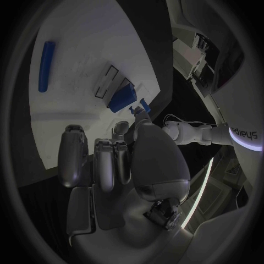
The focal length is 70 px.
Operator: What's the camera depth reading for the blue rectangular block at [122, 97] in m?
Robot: 0.140
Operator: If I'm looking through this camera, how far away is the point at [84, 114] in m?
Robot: 0.149
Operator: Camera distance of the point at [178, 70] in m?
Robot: 1.080
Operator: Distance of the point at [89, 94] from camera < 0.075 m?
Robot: no
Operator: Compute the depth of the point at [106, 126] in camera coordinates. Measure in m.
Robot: 0.245
